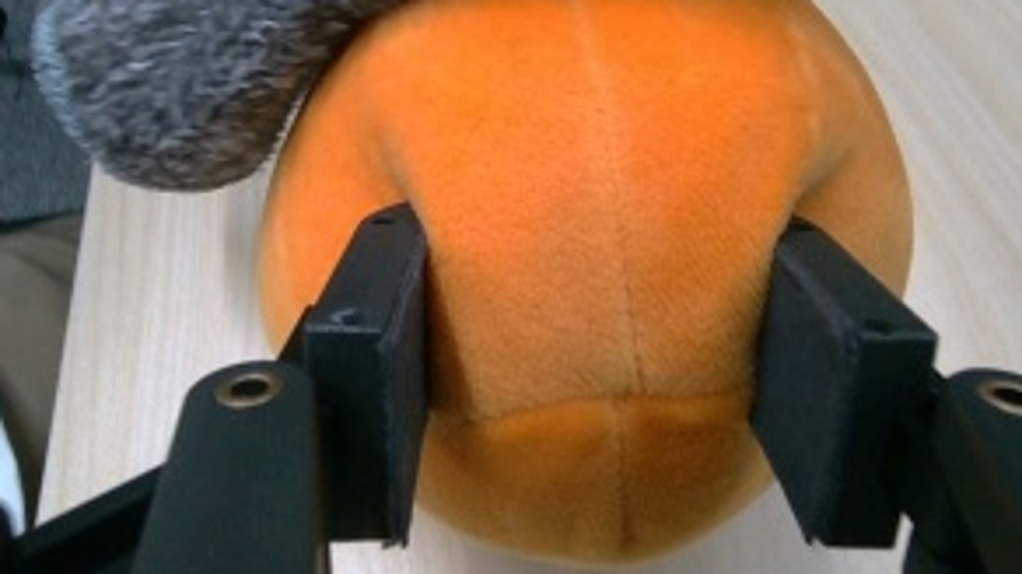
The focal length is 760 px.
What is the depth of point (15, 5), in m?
1.351
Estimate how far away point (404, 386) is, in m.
0.076
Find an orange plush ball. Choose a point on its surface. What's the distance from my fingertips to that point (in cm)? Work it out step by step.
Where the fingertips would meet: at (567, 247), depth ≈ 11.2 cm
Orange plush ball: at (589, 204), depth ≈ 8.4 cm
Ahead = object depth - fingertip depth = 8.4 - 11.2 = -2.8 cm
Right of the fingertips ≈ 0.0 cm
Down from the fingertips ≈ -0.6 cm
Total distance = sqrt(ahead^2 + right^2 + down^2) = sqrt((-2.8)^2 + 0.0^2 + (-0.6)^2) = 2.9 cm
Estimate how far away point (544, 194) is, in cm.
8.4
